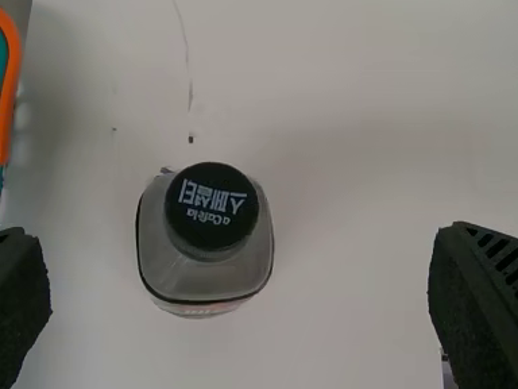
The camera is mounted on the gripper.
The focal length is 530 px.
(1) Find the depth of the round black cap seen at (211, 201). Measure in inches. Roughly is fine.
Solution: about 8 inches
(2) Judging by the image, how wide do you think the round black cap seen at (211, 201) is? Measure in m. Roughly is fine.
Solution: about 0.04 metres
